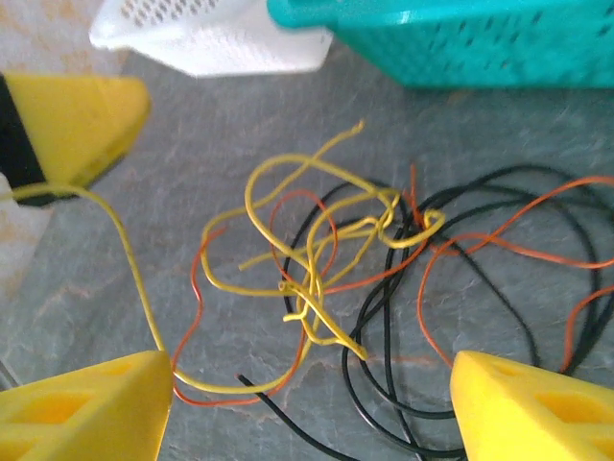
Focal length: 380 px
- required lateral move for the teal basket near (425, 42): right
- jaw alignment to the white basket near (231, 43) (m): 0.06 to the left / 0.07 up
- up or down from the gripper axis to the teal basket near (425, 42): up
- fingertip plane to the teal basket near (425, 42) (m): 0.15
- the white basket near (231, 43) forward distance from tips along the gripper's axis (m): 0.26
